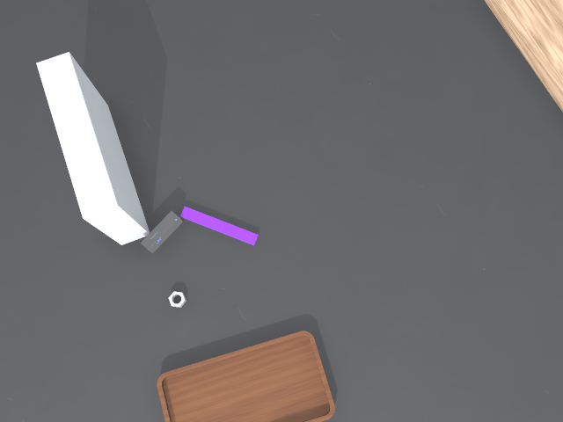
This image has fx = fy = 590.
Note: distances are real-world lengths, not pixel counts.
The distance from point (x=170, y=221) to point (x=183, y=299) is 10.5 centimetres.
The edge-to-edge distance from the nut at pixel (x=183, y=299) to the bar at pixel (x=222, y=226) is 9.4 centimetres.
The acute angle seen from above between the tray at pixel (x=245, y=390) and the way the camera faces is 78 degrees.
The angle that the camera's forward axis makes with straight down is 15 degrees.
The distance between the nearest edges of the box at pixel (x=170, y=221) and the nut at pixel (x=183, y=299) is 6.2 centimetres.
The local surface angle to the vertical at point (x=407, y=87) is 90 degrees.
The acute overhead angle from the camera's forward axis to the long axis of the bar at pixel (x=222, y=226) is 63 degrees.
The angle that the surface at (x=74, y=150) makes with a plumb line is 90 degrees.
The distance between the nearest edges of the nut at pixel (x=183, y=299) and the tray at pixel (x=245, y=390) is 7.5 centimetres.
